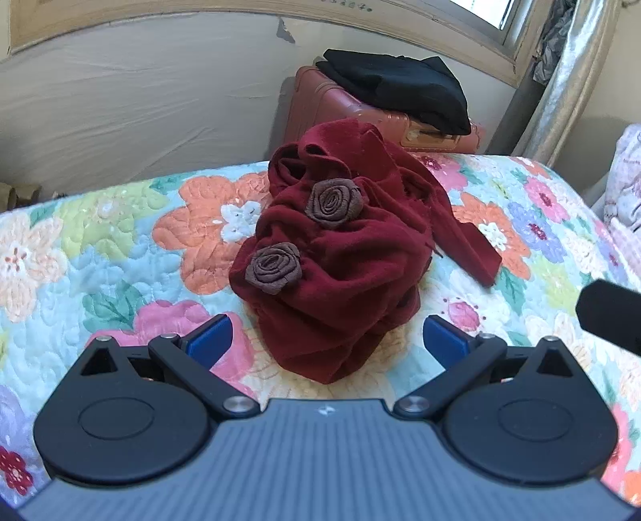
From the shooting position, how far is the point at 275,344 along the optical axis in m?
0.23

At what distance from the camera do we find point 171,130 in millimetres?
612

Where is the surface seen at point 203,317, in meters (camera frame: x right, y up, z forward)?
(-0.110, -0.062, 0.254)

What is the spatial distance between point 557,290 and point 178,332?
1.693 feet

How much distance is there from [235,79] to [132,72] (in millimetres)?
247

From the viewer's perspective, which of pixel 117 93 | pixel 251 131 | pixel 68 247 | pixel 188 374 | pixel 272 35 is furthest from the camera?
pixel 251 131

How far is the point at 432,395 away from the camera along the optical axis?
0.207 feet

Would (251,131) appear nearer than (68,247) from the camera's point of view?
No

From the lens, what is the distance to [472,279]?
34.6 centimetres

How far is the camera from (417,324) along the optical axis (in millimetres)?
288

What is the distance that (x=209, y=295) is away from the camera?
0.877ft

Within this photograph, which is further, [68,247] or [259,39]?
[259,39]

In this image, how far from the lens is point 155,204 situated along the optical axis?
307 millimetres

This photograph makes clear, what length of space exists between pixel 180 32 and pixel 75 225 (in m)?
0.47

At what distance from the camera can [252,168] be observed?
38.5 centimetres

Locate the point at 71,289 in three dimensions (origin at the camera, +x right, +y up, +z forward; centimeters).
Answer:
(-25.2, -4.0, 21.7)

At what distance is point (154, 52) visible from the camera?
0.45 meters

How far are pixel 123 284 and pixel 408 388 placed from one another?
0.29 m

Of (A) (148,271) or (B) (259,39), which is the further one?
(B) (259,39)

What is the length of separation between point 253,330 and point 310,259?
8.3 centimetres

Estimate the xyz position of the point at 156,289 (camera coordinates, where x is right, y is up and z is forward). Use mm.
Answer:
(-161, -38, 255)

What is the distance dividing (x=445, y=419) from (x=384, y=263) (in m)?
0.17

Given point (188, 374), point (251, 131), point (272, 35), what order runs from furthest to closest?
point (251, 131), point (272, 35), point (188, 374)
